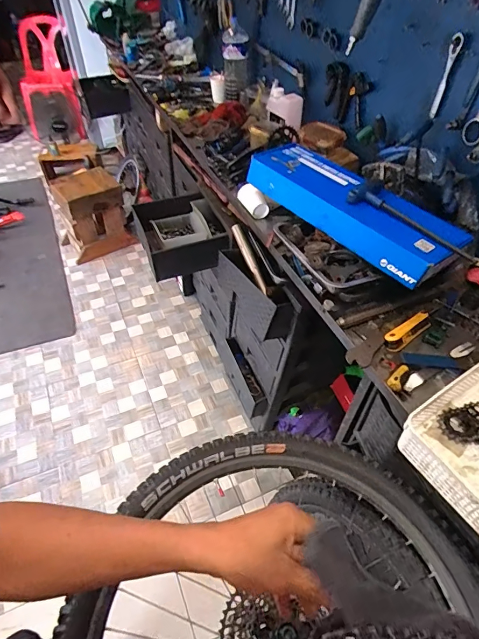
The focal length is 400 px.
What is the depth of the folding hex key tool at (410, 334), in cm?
83.8
